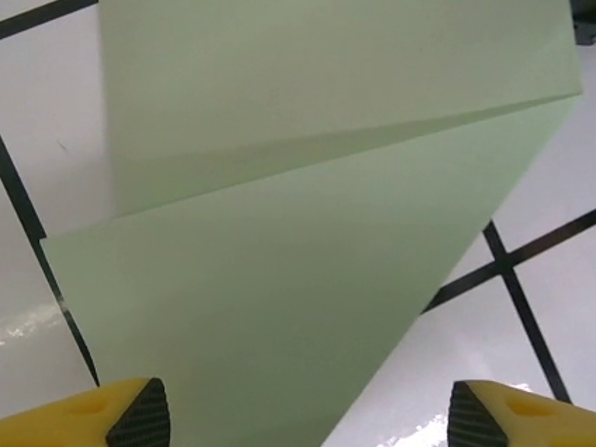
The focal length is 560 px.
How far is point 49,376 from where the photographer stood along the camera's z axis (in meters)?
0.13

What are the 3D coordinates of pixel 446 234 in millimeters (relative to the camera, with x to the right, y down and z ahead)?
(34, 2, 126)

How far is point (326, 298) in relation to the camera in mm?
129

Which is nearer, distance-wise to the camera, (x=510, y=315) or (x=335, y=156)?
(x=335, y=156)

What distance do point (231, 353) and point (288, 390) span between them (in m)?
0.02

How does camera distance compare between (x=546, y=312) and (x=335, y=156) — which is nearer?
(x=335, y=156)

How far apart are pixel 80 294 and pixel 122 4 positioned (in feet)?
0.22

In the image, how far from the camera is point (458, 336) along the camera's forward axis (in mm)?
141

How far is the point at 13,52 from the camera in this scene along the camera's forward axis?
125mm

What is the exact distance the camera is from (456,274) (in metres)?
0.14

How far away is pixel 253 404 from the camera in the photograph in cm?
13.1

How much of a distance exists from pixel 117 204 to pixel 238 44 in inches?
1.81

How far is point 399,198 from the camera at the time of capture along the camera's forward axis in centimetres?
12.3

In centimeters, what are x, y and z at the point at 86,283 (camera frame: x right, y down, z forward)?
(-4.8, 1.4, 12.7)

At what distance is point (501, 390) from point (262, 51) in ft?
0.28

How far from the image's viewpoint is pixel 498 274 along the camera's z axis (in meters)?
0.14

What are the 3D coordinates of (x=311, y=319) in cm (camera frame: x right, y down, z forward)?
(0.3, 2.2, 13.0)

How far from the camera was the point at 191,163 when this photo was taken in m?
0.13

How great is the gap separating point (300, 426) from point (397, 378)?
26mm
